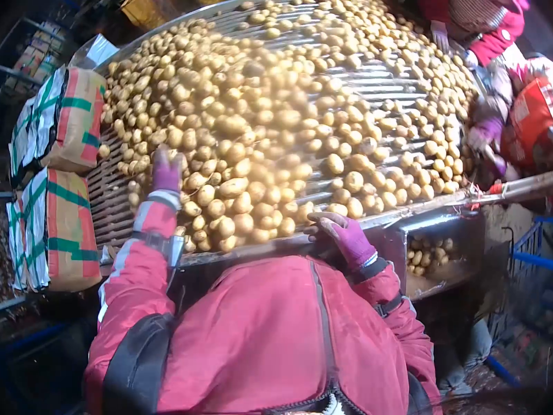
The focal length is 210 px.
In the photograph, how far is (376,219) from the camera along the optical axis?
528mm

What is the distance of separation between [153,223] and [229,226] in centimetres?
19.0

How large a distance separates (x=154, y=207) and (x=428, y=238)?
2.926 ft

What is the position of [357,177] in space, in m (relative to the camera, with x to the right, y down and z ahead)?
(0.217, -0.080, 0.538)

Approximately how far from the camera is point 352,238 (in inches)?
14.49

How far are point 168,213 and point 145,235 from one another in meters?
0.070

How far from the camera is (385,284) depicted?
13.01 inches

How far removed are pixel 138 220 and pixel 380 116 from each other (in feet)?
2.231

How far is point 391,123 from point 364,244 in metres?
0.410

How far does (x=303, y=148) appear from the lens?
1.831ft

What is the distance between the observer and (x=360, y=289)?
334mm

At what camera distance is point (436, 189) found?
518mm

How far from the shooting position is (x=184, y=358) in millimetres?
137

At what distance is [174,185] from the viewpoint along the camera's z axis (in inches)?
17.92

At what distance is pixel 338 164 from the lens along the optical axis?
21.55 inches

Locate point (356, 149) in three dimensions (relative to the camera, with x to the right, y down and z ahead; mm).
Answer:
(218, -160, 540)

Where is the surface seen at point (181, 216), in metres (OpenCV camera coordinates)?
(-0.294, 0.027, 0.617)

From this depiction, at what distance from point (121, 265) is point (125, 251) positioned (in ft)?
0.100
